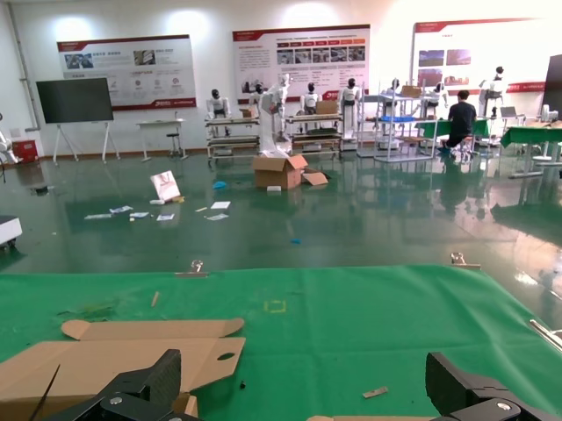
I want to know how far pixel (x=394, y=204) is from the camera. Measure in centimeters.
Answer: Roughly 410.6 cm from the viewpoint.
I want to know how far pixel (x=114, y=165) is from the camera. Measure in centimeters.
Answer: Roughly 666.7 cm from the viewpoint.
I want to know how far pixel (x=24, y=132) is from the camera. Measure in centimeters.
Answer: Roughly 667.5 cm from the viewpoint.
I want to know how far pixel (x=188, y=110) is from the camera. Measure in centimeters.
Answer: Roughly 724.3 cm from the viewpoint.
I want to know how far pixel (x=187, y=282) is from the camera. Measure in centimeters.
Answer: Roughly 73.5 cm from the viewpoint.
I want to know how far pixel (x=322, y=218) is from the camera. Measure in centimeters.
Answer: Roughly 372.7 cm from the viewpoint.
